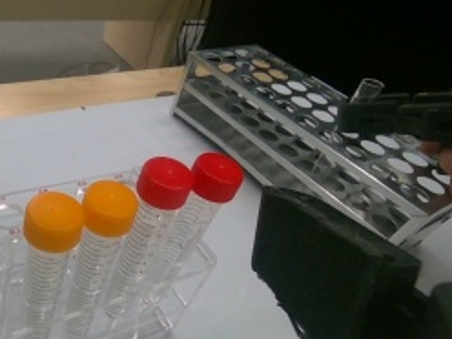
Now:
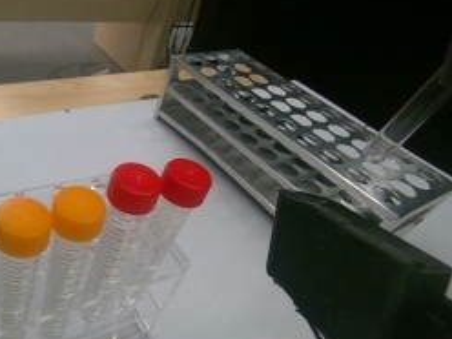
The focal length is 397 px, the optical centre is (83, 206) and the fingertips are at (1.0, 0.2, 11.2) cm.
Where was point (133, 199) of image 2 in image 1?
[164, 194]
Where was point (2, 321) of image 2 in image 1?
[29, 318]
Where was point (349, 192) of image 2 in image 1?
[372, 188]
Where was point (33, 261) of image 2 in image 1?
[65, 256]
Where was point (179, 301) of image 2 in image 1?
[204, 299]
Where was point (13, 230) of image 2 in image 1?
[46, 225]
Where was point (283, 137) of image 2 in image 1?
[305, 133]
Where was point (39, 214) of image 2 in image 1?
[71, 208]
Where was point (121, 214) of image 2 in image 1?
[150, 208]
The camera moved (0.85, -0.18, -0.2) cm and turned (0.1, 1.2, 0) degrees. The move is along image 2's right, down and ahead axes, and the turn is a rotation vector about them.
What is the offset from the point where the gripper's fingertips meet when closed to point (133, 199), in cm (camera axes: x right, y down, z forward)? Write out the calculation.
Match in image 1: (164, 194)
Lens distortion: small
Corrected for the turn = (164, 194) rotated by (-0.1, -1.2, 0) degrees = (155, 195)
Parallax in x = 155 - 133 = 22 px
Pixels from centre = 155 - 83 = 72 px
Depth = (focal length * move right - pixels from centre * move ahead) / parallax = (397 * 0.85 - 72 * (-0.2)) / 22 = (337.45 - (-14.4)) / 22 = 351.85 / 22 = 16.0 cm
Right of the camera = (x - centre x) * depth / focal length = (133 - 83) * 16.0 / 397 = 2.0 cm
Down from the camera = (y - centre y) * depth / focal length = (199 - 206) * 16.0 / 397 = -0.3 cm
Offset = (right, down, depth) - fingertips = (2.0, -0.3, 16.0) - (1.0, 0.2, 11.2) = (1.0, -0.5, 4.8) cm
Between the fingers? no
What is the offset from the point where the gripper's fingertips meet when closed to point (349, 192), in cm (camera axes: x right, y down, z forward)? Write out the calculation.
Match in image 1: (372, 188)
Lens distortion: small, but the parallax is too slight for a reliable depth
Estimated depth: about 28.7 cm
Right of the camera: about 19.4 cm
Down from the camera: about -1.0 cm
Offset = (right, down, depth) - fingertips = (19.4, -1.0, 28.7) - (1.0, 0.2, 11.2) = (18.4, -1.2, 17.5) cm
Between the fingers? no
